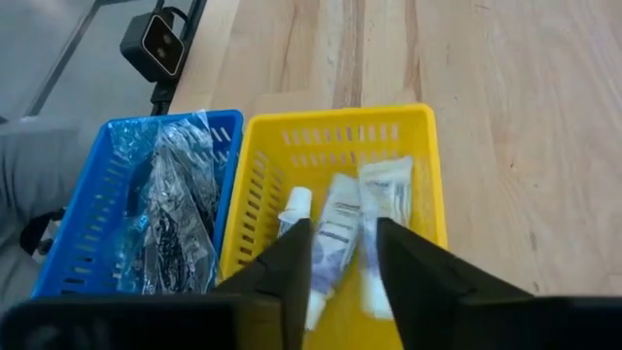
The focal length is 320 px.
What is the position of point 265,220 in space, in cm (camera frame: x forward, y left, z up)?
(20.3, 3.0, -2.8)

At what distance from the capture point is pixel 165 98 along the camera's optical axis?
307mm

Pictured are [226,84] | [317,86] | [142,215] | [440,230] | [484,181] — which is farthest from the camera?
[226,84]

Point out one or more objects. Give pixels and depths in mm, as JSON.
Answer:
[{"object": "blue bin", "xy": [225, 122], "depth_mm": 207}]

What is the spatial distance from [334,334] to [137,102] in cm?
168.7

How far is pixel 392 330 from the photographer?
183mm

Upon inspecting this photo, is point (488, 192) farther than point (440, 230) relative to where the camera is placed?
Yes

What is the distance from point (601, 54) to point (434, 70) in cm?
11.6

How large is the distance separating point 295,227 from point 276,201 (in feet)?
0.410

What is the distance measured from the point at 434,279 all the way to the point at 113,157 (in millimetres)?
237

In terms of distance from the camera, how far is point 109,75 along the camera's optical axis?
5.534 ft

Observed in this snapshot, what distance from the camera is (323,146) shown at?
0.689ft

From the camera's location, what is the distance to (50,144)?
0.691m

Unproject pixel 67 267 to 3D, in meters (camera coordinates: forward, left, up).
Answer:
(0.195, 0.153, -0.057)

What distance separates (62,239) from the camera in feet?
0.634

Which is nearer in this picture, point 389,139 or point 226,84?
point 389,139

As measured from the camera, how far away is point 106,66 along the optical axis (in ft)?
5.664

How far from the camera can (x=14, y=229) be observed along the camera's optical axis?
0.696 metres
